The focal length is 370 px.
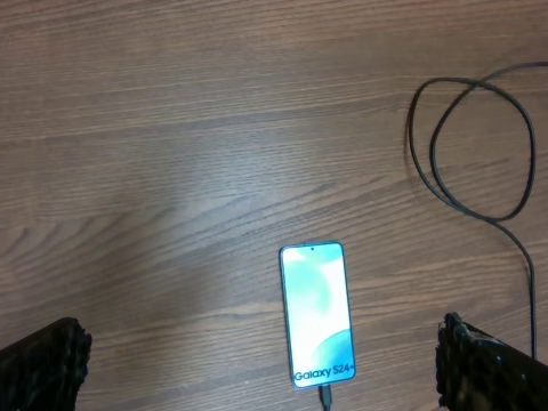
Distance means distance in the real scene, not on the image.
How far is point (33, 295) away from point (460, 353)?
1.320ft

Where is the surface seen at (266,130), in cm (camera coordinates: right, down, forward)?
(-0.9, -8.8, 43.6)

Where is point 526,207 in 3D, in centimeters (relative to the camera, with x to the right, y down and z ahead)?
(34.6, 0.2, 51.2)

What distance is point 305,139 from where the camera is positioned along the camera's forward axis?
0.445m

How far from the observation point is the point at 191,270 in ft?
1.319

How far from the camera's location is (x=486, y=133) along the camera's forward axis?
50.7 cm

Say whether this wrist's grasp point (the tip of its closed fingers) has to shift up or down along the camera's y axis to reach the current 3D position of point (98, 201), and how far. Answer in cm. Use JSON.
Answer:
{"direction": "up", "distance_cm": 3.8}

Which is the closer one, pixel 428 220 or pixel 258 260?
pixel 258 260

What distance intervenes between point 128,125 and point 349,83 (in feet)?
0.884

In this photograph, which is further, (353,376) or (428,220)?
(428,220)

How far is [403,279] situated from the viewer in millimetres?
459

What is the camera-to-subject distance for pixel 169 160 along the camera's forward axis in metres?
0.407

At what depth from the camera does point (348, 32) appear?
47.2 cm

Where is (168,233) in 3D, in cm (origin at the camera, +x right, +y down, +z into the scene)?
(-11.5, 3.0, 40.0)

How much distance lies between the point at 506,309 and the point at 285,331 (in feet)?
0.984

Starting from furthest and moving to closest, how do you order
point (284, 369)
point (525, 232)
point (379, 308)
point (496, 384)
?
point (525, 232)
point (379, 308)
point (284, 369)
point (496, 384)

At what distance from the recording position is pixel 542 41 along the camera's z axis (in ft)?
1.784

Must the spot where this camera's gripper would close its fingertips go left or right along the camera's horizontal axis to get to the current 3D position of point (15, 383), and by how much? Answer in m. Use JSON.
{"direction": "left", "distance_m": 0.046}

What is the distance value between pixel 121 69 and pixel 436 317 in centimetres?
47.5

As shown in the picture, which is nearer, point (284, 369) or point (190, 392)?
point (190, 392)

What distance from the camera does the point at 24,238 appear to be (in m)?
0.367

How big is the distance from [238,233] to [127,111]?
0.592 feet

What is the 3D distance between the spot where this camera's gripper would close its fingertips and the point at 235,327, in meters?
0.331

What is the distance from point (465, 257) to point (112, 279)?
0.427 meters

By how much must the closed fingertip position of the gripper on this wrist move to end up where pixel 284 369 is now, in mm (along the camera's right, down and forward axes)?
(15, 150, 321)

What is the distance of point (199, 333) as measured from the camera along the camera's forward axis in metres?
0.398

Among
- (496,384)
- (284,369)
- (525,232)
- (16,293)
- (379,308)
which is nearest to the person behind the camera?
(496,384)
